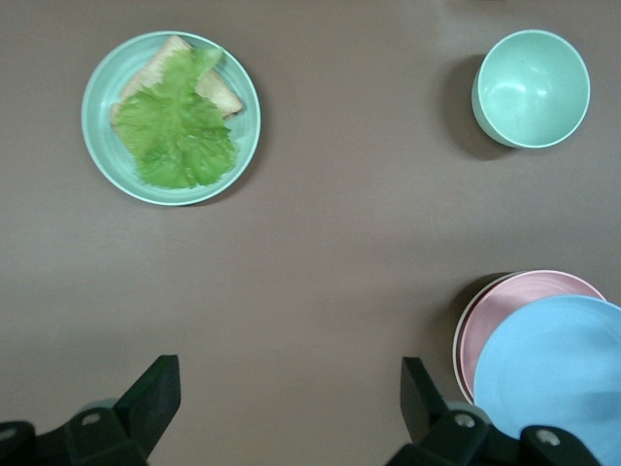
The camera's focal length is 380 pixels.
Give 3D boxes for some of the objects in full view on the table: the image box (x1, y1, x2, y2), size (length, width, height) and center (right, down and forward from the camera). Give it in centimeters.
mint green plate: [82, 31, 261, 206]; [19.4, 19.2, 2.3]; [-15.7, -13.0, 43.6] cm
mint green bowl: [472, 30, 590, 149]; [13.6, 12.5, 5.3]; [24.7, -16.5, 44.6] cm

